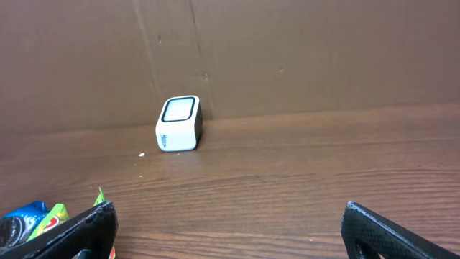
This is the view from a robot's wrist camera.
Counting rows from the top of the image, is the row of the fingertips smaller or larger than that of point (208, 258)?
Smaller.
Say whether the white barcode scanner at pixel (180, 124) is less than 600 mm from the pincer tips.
Yes.
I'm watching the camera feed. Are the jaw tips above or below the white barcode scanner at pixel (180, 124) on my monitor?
Below.
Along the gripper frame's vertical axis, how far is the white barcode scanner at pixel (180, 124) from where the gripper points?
Down: 129 mm.
